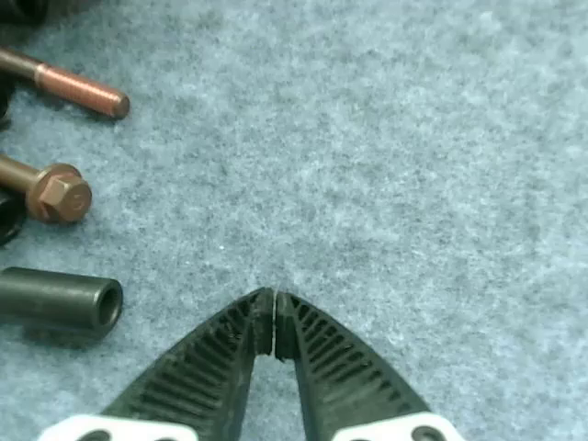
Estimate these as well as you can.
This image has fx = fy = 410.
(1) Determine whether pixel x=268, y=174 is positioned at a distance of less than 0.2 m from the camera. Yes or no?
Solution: yes
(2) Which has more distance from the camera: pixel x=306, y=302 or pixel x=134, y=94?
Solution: pixel x=134, y=94
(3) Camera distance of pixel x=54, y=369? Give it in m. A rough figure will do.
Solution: 0.13
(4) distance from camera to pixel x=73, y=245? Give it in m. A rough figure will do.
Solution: 0.14
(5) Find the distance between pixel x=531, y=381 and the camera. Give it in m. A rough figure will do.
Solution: 0.13
